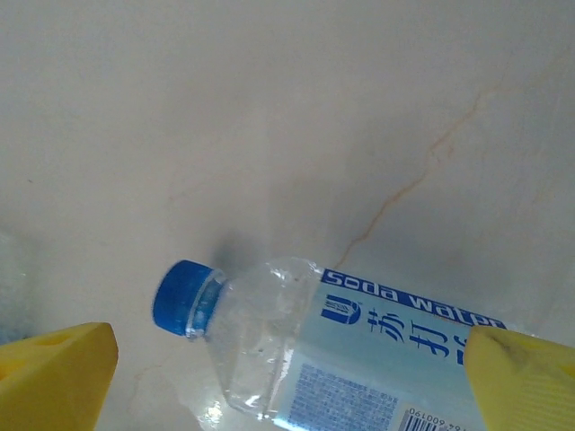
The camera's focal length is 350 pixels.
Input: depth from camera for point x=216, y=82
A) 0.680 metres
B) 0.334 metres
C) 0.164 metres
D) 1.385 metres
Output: C)
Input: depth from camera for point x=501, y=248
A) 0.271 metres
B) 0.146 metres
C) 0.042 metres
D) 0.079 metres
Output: B)
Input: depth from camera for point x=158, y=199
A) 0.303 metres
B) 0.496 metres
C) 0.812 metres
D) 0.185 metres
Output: D)
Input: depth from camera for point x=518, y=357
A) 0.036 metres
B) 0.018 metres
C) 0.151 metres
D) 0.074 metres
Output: D)
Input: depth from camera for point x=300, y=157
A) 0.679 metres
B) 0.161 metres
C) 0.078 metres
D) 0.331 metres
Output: B)
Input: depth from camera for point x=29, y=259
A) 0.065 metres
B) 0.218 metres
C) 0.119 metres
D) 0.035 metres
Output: B)
